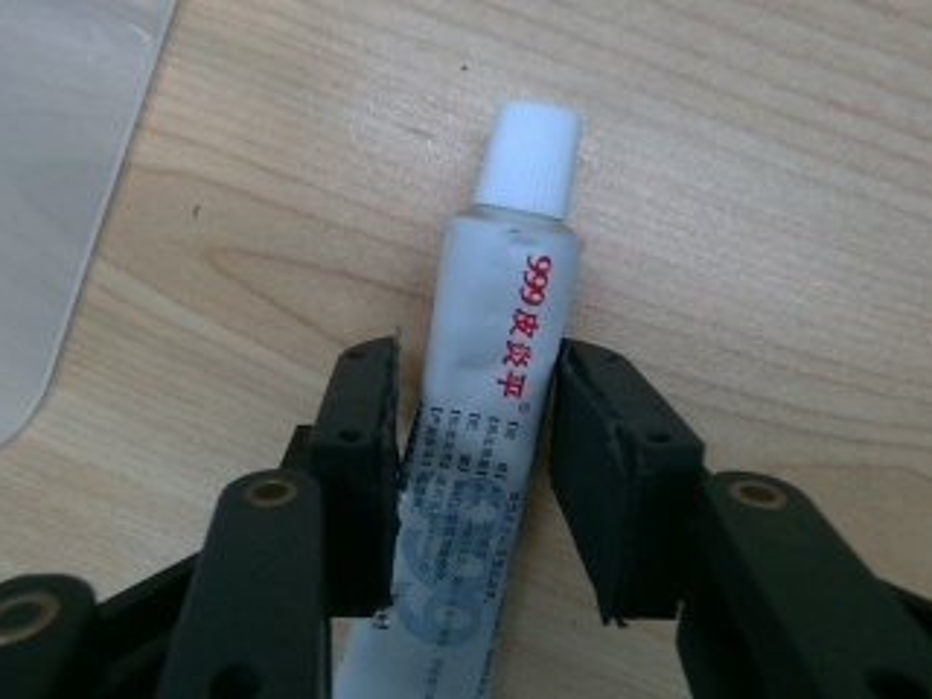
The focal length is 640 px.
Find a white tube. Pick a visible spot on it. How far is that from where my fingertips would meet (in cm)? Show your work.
Where the fingertips would meet: pixel (474, 385), depth ≈ 11.2 cm
White tube: pixel (417, 653), depth ≈ 9.0 cm
Forward = object depth - fingertip depth = 9.0 - 11.2 = -2.2 cm
Right of the fingertips ≈ -1.0 cm
Down from the fingertips ≈ 3.7 cm
Total distance = sqrt(forward^2 + right^2 + down^2) = sqrt((-2.2)^2 + (-1.0)^2 + 3.7^2) = 4.4 cm
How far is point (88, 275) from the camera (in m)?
0.12
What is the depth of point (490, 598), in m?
0.09
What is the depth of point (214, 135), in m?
0.12
